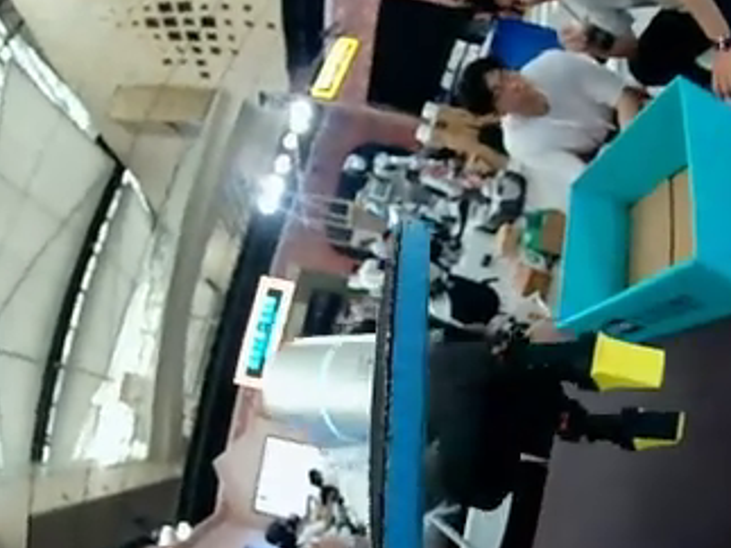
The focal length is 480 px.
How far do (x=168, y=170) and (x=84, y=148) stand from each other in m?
1.39

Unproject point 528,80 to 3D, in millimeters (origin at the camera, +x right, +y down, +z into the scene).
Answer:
(511, -671, 1437)

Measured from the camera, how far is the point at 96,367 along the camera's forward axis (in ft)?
19.00

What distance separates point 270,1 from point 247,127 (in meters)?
2.04

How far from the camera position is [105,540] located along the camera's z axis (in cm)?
523.5

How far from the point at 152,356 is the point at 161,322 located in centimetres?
52.7

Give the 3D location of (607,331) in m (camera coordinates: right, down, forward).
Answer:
(0.395, 0.080, 0.707)

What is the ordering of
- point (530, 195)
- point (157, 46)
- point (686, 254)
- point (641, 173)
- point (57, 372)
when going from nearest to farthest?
point (686, 254) → point (641, 173) → point (530, 195) → point (57, 372) → point (157, 46)

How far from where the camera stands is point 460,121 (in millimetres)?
5394

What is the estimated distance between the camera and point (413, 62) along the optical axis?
21.021ft

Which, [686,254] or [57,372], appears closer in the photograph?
[686,254]

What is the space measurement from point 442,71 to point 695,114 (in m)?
6.54

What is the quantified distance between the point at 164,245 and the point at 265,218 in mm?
1673

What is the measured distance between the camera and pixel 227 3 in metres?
5.42

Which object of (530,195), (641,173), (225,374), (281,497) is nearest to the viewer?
(641,173)

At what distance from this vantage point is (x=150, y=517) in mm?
6270

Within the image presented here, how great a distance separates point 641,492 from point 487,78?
49.27 inches

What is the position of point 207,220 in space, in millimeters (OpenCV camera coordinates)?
(-2337, -871, 6838)

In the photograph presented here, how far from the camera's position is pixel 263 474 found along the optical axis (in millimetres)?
6889

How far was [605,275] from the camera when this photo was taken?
0.80 meters

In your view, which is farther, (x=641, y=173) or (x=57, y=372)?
(x=57, y=372)

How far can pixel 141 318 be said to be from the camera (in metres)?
6.52

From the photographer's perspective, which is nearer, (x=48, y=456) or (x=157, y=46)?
(x=48, y=456)
